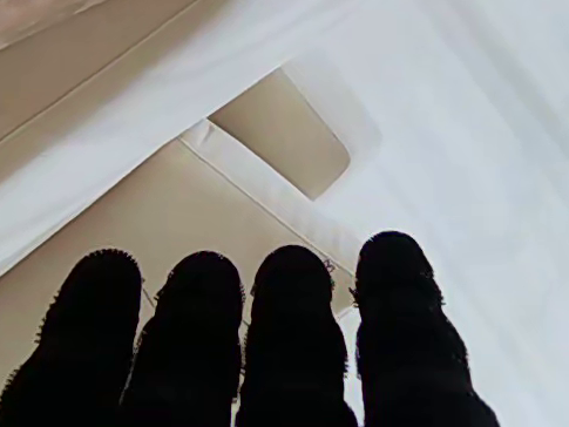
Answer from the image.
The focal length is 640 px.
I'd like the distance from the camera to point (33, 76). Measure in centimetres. 52.1 cm
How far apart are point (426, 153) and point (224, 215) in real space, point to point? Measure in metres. 0.233 m
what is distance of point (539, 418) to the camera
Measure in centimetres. 66.9 cm
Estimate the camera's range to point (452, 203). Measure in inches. 26.2 in
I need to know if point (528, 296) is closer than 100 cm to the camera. yes
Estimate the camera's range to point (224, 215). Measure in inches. 22.0 in
